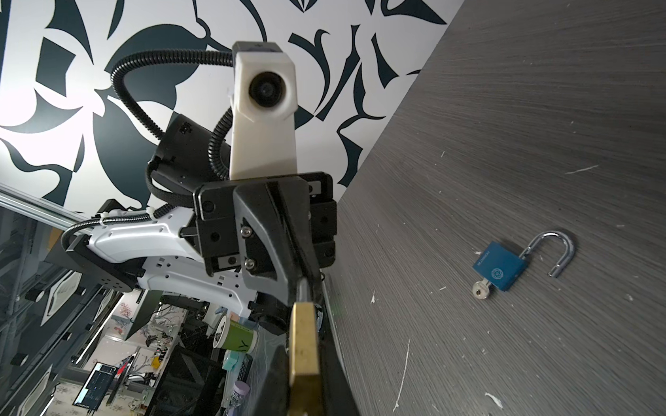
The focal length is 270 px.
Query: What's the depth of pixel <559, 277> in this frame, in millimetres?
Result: About 254 mm.
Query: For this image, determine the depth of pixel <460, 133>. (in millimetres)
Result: The depth is 433 mm.
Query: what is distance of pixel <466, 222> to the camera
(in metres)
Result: The camera is 0.356 m from pixel <466, 222>.
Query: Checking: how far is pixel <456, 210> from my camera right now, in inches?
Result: The depth is 14.9 in.
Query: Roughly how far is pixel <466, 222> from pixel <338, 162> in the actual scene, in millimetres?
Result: It comes to 448 mm.
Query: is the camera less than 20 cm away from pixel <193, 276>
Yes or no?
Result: No
